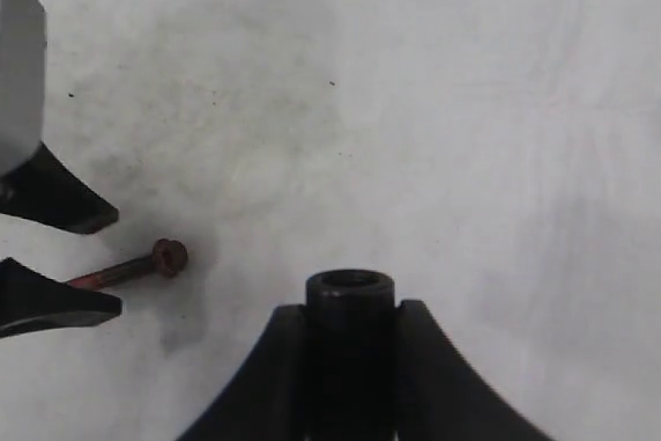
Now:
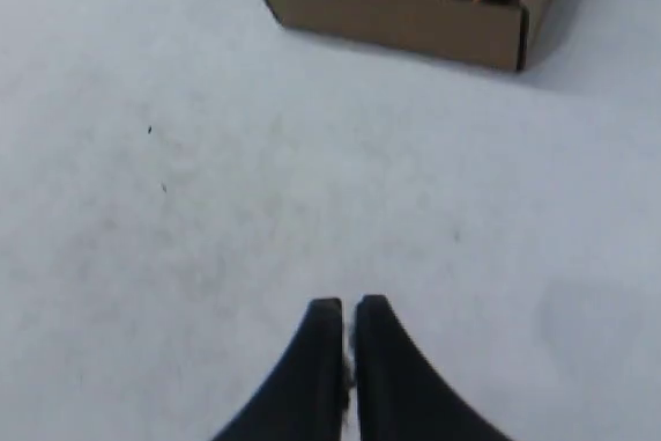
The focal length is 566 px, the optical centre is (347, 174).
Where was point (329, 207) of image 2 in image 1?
[244, 87]
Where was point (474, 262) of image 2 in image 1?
[368, 103]
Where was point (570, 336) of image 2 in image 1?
[448, 140]
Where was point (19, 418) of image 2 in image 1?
hidden
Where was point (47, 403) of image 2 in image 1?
hidden
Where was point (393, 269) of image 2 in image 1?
[304, 123]
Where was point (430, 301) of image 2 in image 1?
[337, 141]
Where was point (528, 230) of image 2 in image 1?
[408, 68]
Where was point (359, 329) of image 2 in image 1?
on the gripper
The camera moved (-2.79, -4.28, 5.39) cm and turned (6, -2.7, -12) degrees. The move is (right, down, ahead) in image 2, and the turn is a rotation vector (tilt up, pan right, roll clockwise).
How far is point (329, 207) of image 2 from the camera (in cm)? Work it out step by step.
In image 1: (244, 87)
Lens distortion: small
With the camera's turn undone = (244, 87) rotated by (-6, 2.7, 12) degrees = (286, 131)
Disparity in y = 131 - 207 = -76 px
Pixels from centre = 131 - 174 = -43 px
Depth = (focal length * move down - pixels from centre * move ahead) / disparity = (566 * (-4.28) - (-43) * 5.39) / (-76) = (-2422.48 - (-231.77)) / (-76) = -2190.71 / (-76) = 28.8 cm
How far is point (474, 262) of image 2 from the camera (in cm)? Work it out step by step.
In image 1: (368, 103)
Lens distortion: small
With the camera's turn undone = (368, 103) rotated by (-6, 2.7, 12) degrees = (402, 171)
Disparity in y = 171 - 262 = -91 px
Pixels from centre = 171 - 174 = -3 px
Depth = (focal length * move down - pixels from centre * move ahead) / disparity = (566 * (-4.28) - (-3) * 5.39) / (-91) = (-2422.48 - (-16.17)) / (-91) = -2406.31 / (-91) = 26.4 cm
